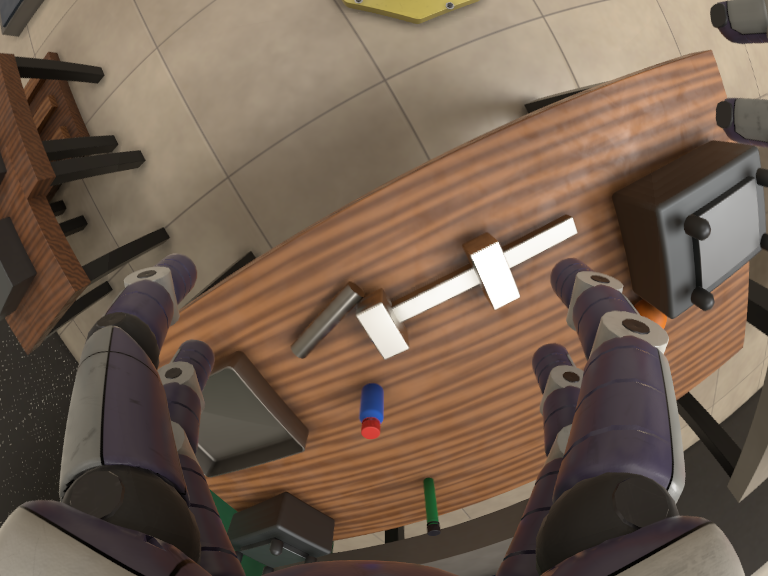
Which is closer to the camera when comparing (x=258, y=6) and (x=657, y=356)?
(x=657, y=356)

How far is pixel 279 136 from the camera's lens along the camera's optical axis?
1014mm

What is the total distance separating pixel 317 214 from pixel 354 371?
74.7 cm

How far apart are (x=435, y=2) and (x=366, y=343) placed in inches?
39.84

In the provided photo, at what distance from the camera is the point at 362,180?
1071 millimetres

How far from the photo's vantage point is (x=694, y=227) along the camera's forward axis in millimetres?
262

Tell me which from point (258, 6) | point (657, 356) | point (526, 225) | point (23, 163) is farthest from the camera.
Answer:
point (258, 6)

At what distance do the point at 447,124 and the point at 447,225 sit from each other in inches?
29.57

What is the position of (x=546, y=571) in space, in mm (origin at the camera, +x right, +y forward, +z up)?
(28, 42, -49)

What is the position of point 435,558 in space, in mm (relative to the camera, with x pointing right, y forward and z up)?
(110, 589, -576)

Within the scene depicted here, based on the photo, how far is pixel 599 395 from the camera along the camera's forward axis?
0.076 metres

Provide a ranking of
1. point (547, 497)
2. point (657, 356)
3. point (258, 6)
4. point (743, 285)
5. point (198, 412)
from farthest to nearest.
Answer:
point (258, 6), point (743, 285), point (198, 412), point (547, 497), point (657, 356)

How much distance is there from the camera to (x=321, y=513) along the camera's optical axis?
0.615m

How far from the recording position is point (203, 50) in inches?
34.83

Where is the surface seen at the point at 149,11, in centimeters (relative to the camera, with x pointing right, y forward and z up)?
(-86.2, 79.7, 101.7)

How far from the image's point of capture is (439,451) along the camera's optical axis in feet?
1.786

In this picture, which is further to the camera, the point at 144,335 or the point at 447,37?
the point at 447,37

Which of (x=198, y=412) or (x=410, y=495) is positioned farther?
(x=410, y=495)

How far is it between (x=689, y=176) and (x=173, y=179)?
4.510ft

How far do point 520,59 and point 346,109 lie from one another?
591mm

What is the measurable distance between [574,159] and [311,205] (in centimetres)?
87.8

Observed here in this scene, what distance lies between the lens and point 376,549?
0.671m

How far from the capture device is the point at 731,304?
442 mm
